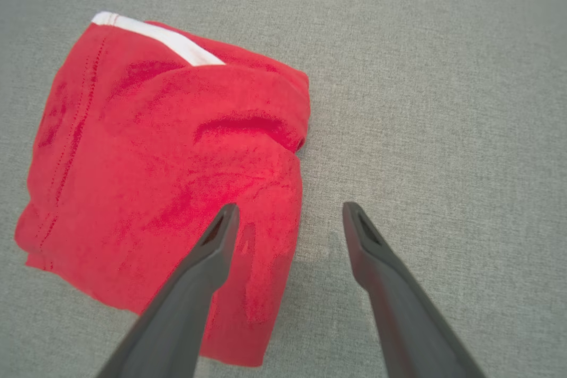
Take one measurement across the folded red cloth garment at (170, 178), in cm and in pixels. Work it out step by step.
Actual size ≈ 15.7 cm
Endpoints: (130, 311), (213, 40)
Size in pixels = sqrt((213 - 130)^2 + (311 - 40)^2) = 283 px
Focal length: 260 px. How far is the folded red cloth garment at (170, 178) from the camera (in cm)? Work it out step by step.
Depth = focal length * actual size / size in pixels = 260 * 15.7 / 283 = 14.4 cm
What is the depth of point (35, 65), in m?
0.214
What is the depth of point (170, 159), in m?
0.140
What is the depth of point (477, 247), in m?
0.167
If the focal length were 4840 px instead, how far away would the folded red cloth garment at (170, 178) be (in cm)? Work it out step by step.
Depth = focal length * actual size / size in pixels = 4840 * 15.7 / 283 = 268.5 cm
